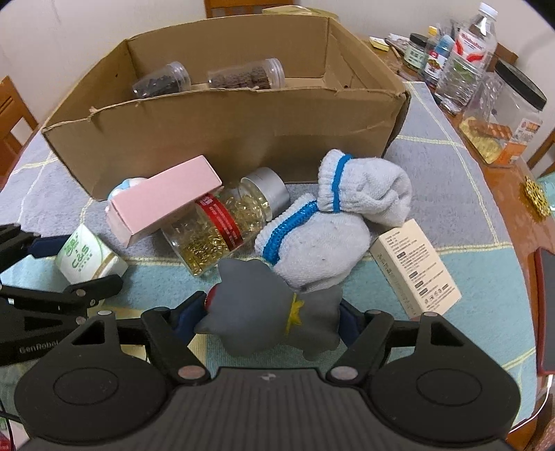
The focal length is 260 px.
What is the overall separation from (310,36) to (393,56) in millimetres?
313

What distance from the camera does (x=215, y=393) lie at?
0.160 feet

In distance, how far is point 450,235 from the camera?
20.9cm

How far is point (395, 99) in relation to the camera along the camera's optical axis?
14.5 cm

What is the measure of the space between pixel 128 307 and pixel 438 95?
0.54m

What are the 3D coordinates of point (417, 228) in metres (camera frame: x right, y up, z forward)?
(0.119, 0.008, 0.184)

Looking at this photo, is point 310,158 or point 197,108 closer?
point 197,108

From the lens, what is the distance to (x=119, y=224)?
144 millimetres

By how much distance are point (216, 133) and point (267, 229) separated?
7.8 centimetres

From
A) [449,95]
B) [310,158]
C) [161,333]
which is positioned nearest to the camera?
[161,333]

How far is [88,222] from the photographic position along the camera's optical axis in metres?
0.22

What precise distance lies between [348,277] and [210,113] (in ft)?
0.51

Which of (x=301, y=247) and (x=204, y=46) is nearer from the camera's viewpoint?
(x=301, y=247)

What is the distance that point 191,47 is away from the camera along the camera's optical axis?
270 millimetres

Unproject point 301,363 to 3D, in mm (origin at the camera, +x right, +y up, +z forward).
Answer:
(23, -87, 162)

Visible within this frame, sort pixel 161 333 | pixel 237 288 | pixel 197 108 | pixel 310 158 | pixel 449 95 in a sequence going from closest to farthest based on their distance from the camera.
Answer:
1. pixel 161 333
2. pixel 237 288
3. pixel 197 108
4. pixel 310 158
5. pixel 449 95

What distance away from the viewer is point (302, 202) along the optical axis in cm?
18.9

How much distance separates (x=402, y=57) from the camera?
434 millimetres

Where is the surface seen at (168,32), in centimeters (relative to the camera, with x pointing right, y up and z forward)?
(-13.4, 27.4, 24.3)

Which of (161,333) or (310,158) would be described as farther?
(310,158)

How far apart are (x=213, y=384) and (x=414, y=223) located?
193 mm

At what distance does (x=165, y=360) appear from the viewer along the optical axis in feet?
0.20
